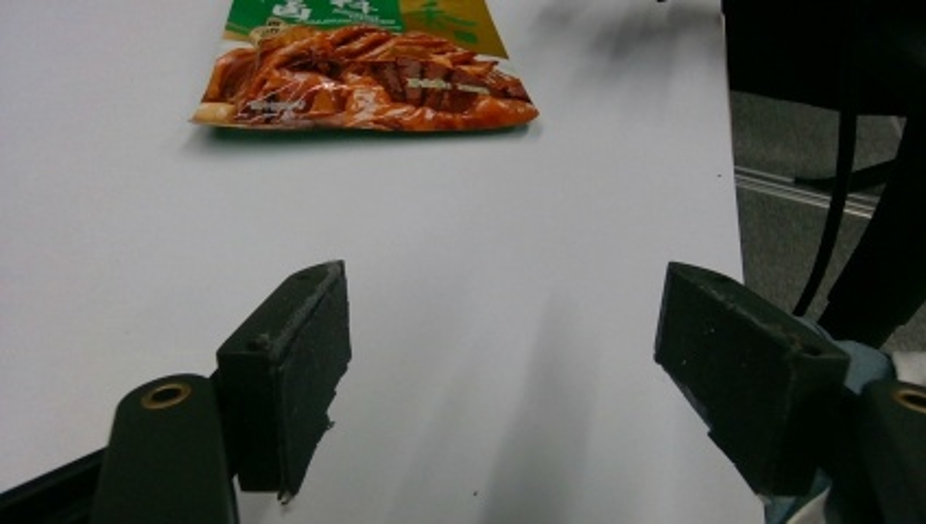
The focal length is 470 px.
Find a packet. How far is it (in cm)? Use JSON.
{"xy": [335, 64], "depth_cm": 24.0}
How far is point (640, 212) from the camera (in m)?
0.195
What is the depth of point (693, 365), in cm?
8.5
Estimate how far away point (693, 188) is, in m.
0.207
